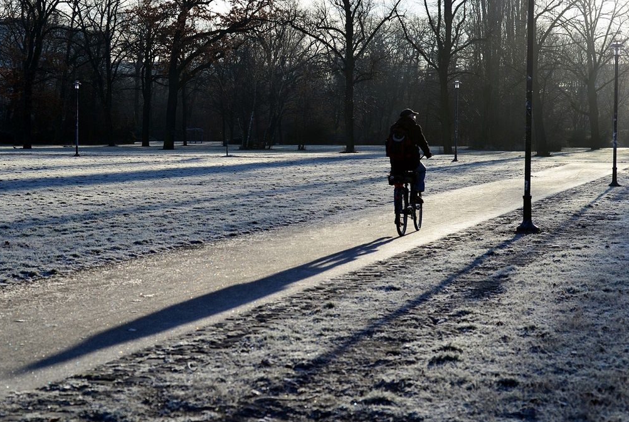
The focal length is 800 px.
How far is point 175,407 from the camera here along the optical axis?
4.36m

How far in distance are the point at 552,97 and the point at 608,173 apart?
36120 millimetres

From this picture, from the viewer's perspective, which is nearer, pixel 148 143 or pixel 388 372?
pixel 388 372

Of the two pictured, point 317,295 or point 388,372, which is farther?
point 317,295

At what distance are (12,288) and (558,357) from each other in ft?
17.1

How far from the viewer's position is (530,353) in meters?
5.36

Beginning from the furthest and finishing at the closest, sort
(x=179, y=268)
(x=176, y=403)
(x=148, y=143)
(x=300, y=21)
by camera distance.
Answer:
(x=148, y=143) → (x=300, y=21) → (x=179, y=268) → (x=176, y=403)

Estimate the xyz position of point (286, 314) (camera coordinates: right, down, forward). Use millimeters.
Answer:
(-235, 860, 6639)

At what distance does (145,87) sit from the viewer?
59.3 meters

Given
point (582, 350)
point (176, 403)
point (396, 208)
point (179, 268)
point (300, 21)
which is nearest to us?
point (176, 403)

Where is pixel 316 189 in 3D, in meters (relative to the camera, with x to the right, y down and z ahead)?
(0.05, -0.54, 20.11)

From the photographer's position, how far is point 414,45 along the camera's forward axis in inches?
1830

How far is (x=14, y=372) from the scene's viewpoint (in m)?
5.00

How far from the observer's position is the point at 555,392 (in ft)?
14.9

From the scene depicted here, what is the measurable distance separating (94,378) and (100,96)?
191 feet

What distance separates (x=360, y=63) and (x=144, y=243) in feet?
179

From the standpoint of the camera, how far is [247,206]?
1566cm

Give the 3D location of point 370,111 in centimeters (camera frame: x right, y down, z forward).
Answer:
(518, -927, 7421)

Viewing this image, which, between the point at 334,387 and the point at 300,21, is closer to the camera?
the point at 334,387

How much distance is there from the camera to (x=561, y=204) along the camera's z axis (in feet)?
55.0

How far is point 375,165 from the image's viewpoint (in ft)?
107

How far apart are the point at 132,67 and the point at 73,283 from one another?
64.1 metres

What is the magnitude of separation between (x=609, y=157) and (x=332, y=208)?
35.0m
